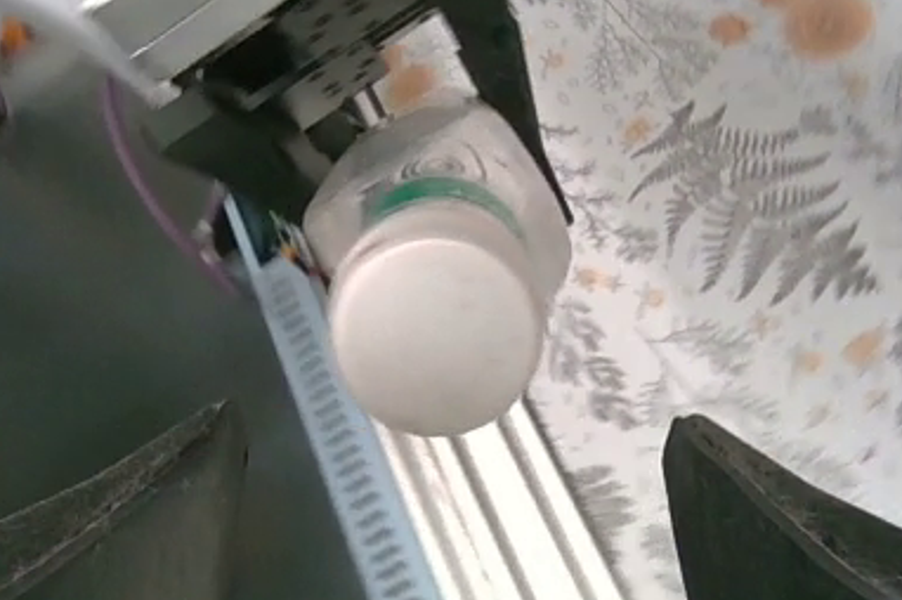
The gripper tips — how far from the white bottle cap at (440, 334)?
2.2 cm.
